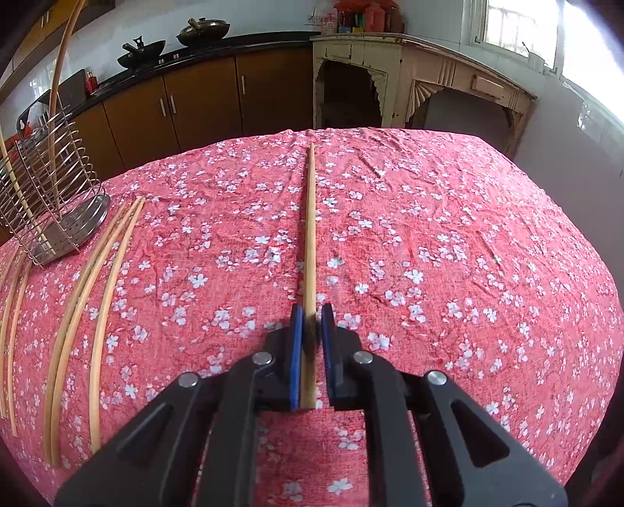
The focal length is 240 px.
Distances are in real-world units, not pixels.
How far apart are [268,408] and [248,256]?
0.340 feet

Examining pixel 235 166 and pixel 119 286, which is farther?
pixel 235 166

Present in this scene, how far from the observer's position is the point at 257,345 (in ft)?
0.38

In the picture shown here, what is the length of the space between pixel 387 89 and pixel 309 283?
23.94 inches

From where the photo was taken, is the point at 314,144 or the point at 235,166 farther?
the point at 314,144

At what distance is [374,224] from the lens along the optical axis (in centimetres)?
17.6

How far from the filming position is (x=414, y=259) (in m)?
0.15

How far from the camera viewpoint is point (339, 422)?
9.0 centimetres

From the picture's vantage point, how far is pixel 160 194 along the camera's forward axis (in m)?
0.20

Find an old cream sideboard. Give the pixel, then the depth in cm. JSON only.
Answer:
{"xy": [390, 74], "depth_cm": 45.8}

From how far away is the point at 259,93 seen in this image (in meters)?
1.00

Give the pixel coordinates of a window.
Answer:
[518,27]

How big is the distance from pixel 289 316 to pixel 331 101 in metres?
1.12

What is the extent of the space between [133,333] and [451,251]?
22.5 centimetres

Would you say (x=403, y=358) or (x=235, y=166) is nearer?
(x=403, y=358)

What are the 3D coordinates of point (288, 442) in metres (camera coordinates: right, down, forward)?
(-0.010, 0.085, 0.083)

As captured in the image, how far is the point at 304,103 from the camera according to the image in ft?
3.68

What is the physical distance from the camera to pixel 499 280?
0.14m

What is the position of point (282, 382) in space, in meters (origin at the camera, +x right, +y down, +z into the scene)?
(-0.009, 0.043, 0.071)
